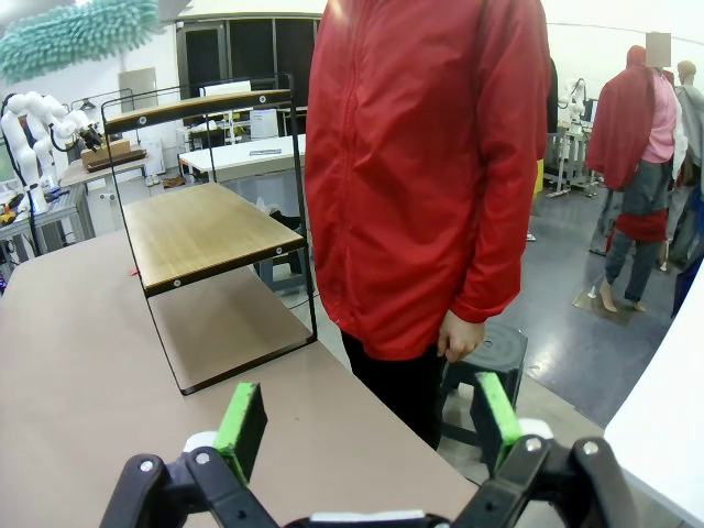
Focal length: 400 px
Query: Which of point column 292, row 318 and point column 255, row 232 is at the front, depth-wise?
Result: Point column 255, row 232 is nearer the lens.
Query: Depth to point column 353, row 388, please. A rough figure will do.
Result: Roughly 19 inches.
Query: How far away does point column 244, row 20 sit from the point where this was shot? A rough figure will do.
Result: 211 inches, roughly.
Query: Which has the larger depth value, point column 626, row 234 or point column 107, row 123?
Result: Point column 626, row 234 is deeper.
Query: I want to know how far point column 255, row 232 is from point column 353, row 388. A rough figure will do.
Result: Estimated: 9 inches.
